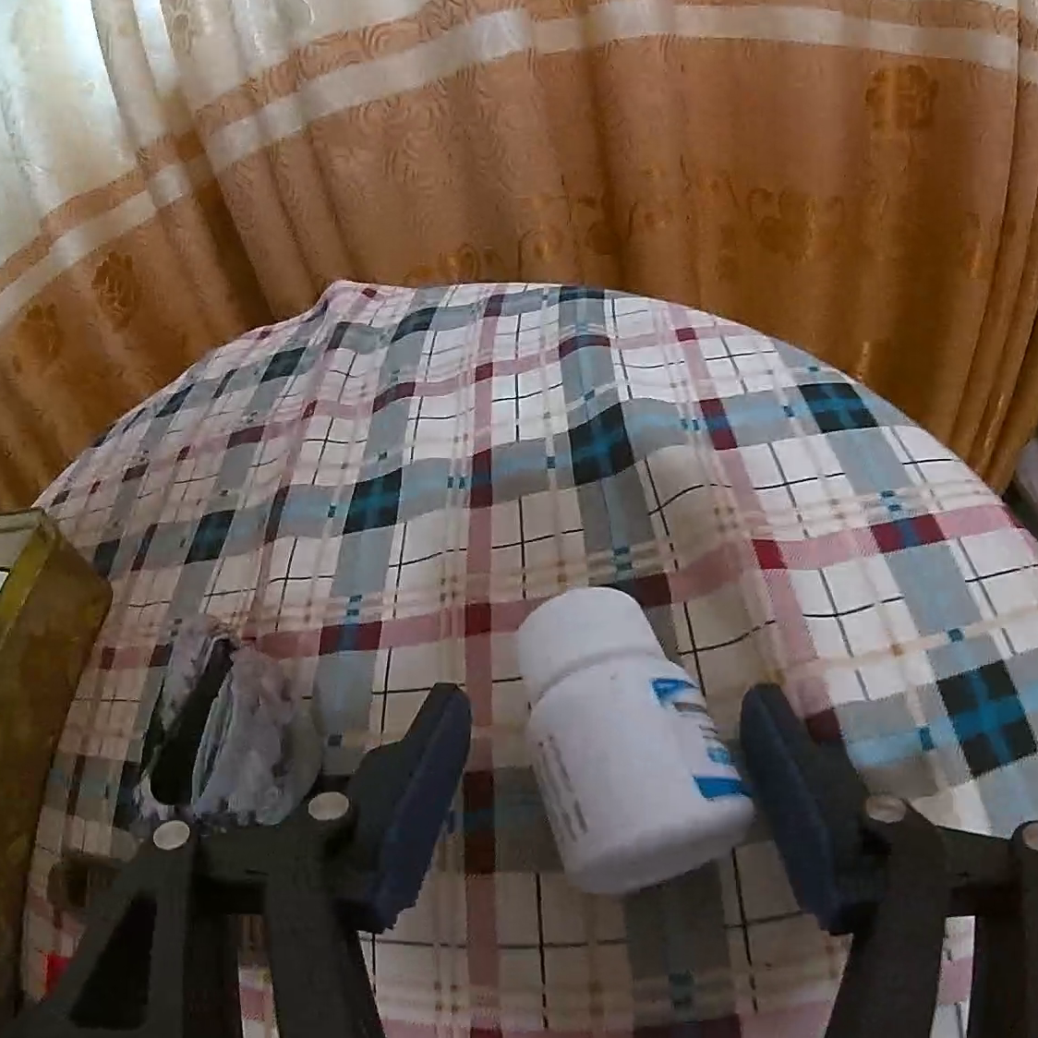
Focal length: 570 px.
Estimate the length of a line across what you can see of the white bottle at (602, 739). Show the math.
True span ≈ 3.3 cm
Opposite edges: (533, 767), (704, 701)
Span in the image = sqrt((704 - 533)^2 + (767 - 701)^2) = 183 px
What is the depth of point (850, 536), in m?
0.139
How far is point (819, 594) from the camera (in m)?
0.129
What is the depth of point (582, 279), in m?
0.428
